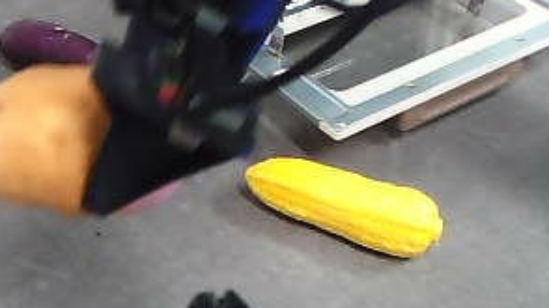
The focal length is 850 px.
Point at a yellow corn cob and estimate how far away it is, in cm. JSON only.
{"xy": [385, 217], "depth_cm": 54.0}
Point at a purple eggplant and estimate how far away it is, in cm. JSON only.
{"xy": [28, 43], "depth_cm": 67.5}
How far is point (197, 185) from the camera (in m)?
0.61
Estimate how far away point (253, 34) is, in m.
0.35
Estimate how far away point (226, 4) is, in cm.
33.3
